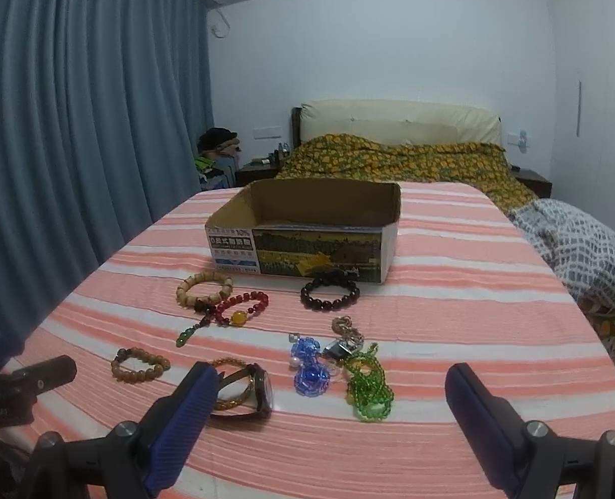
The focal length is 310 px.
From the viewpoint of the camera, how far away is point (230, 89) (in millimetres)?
2532

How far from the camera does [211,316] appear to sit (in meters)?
0.392

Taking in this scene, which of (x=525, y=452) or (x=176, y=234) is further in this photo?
(x=176, y=234)

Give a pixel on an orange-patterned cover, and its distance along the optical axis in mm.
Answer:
(401,160), 2136 mm

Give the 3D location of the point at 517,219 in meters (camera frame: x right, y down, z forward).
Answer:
(0.789, -0.132, 0.972)

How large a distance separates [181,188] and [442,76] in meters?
2.220

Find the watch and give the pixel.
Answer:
(255,389)

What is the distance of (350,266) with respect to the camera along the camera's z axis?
42.7 centimetres

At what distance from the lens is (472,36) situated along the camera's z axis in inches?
73.79

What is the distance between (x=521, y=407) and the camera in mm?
215

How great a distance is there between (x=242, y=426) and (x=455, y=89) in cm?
273.5

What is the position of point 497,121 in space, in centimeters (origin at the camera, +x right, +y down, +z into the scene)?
(154.4, -111.0, 205.1)

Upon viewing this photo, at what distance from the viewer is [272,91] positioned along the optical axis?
2.472 meters

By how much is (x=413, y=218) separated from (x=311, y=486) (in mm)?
548

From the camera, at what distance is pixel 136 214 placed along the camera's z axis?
170.7cm

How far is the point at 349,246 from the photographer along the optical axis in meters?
0.412

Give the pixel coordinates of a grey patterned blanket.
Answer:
(587, 251)

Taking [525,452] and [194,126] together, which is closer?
[525,452]

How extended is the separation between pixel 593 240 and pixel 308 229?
819 mm

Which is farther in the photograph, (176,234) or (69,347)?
(176,234)
